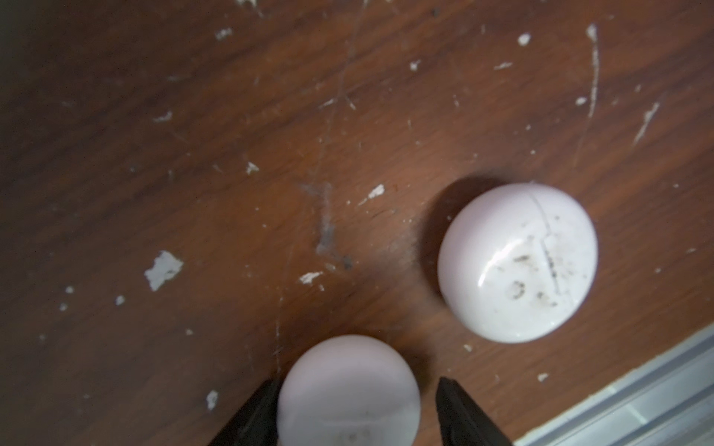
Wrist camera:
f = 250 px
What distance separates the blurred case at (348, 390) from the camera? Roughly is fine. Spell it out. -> Seventy-seven millimetres.
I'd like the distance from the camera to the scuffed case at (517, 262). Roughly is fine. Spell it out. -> Seventy-one millimetres.
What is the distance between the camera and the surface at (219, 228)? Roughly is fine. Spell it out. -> Eighty millimetres.
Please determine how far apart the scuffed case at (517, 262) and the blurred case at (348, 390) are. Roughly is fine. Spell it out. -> Sixty-one millimetres.
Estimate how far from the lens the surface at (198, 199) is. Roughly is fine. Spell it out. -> Seventy-seven millimetres.
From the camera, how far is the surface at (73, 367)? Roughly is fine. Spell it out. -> Eighty-three millimetres.
